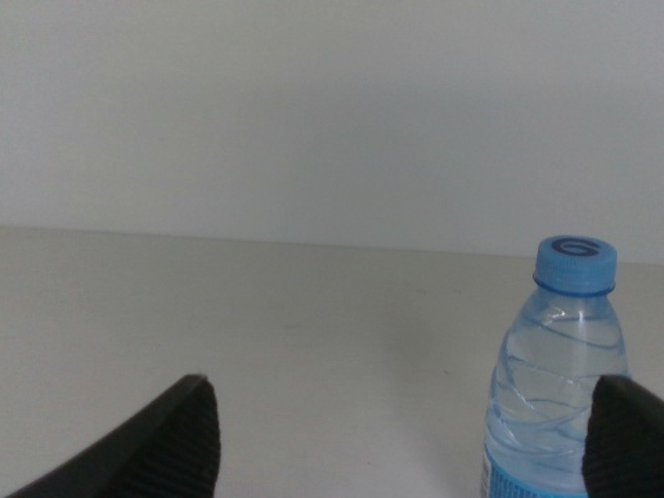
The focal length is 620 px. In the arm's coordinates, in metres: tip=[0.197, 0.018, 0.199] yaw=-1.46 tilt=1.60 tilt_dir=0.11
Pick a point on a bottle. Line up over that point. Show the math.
Bottle: pixel (563, 339)
Going straight down, the gripper lands: below the picture
Gap right in the picture ≈ 0.067 m
Gap up in the picture ≈ 0.121 m
Picture right, in the arm's axes = (cos(yaw), sin(yaw)) = (cos(-1.46), sin(-1.46)) = (0.111, -0.994)
Picture up, in the arm's axes = (-sin(yaw), cos(yaw)) = (0.994, 0.111)
Move = gap right × picture right + gap up × picture up = 0.067 × (0.111, -0.994) + 0.121 × (0.994, 0.111) = (0.128, -0.053) m
Target = tip + move = (0.197, 0.018) + (0.128, -0.053) = (0.325, -0.035) m
Length of the move = √(0.128² + (-0.053)²) = 0.139 m
Lined up before moving (within 0.02 m)? 0.139 ≥ 0.02, so no
